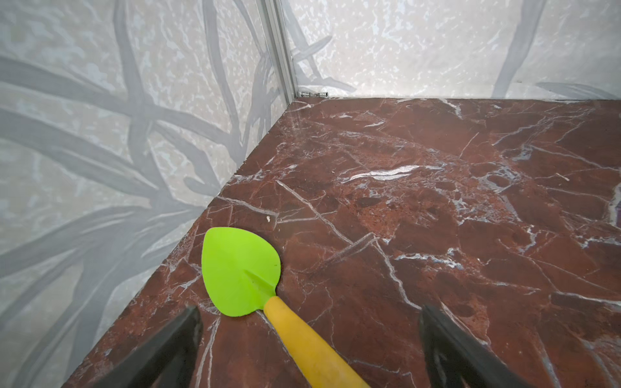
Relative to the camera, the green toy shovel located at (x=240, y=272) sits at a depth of 0.23 m.
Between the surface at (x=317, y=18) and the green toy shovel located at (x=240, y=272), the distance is 0.42 m.
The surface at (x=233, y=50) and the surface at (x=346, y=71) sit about 0.21 m from each other.
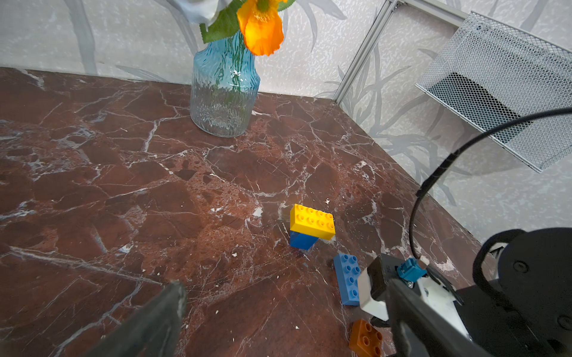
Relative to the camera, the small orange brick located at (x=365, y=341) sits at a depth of 0.25 m.
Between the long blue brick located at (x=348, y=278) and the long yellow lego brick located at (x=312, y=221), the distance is 0.09 m.
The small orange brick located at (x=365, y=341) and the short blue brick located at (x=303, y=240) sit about 0.14 m from each other.
